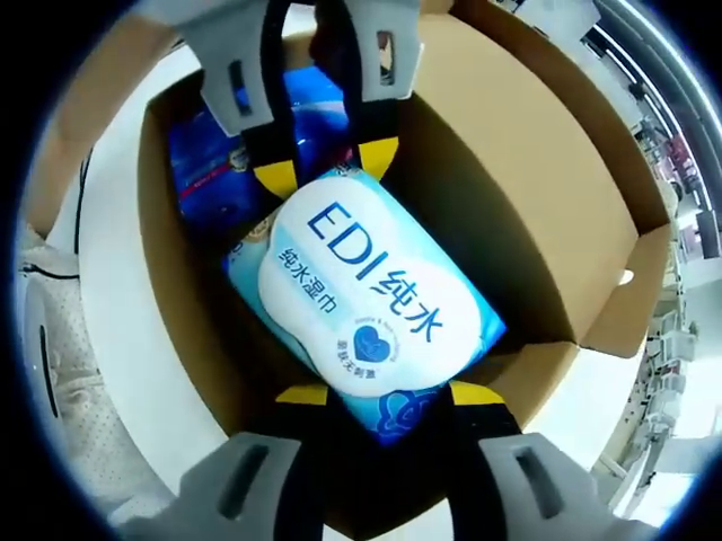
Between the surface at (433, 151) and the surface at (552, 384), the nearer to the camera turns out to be the surface at (552, 384).
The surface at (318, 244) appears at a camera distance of 100 millimeters.
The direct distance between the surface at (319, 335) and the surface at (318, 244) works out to 39 millimeters.
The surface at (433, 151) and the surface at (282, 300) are 111 millimeters apart.
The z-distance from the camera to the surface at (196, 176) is 98 millimeters.
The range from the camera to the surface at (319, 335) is 91 millimeters.
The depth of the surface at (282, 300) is 93 millimeters.
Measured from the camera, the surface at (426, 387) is 90 millimeters away.
